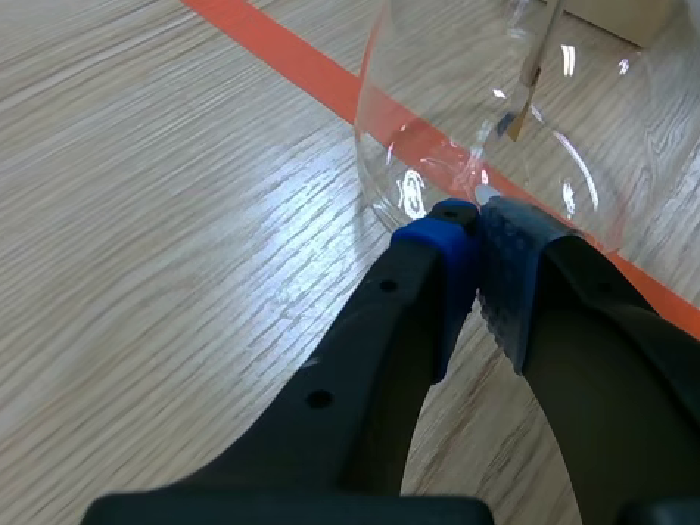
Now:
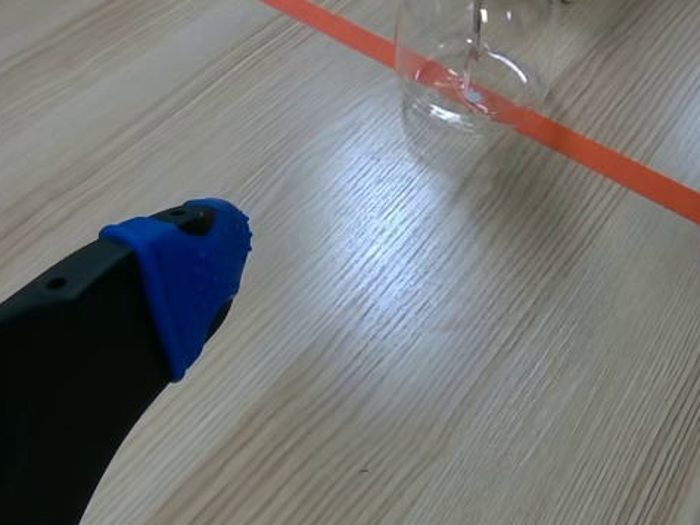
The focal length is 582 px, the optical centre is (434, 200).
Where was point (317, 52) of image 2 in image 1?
[215, 73]
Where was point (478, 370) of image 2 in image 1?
out of view
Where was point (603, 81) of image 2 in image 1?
out of view
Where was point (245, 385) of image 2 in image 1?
out of view
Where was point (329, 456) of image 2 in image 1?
out of view
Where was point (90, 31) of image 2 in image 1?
out of view
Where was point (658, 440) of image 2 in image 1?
out of view
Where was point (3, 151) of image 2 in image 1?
out of view
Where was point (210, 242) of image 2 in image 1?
on the gripper
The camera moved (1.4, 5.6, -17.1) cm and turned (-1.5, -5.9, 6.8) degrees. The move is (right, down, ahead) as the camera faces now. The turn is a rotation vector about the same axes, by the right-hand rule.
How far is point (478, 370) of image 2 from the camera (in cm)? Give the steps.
Match in image 1: out of view, so can't triangulate
Depth ~ 26.5 cm
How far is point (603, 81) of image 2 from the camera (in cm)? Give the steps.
Match in image 1: out of view, so can't triangulate
Depth ~ 37.3 cm
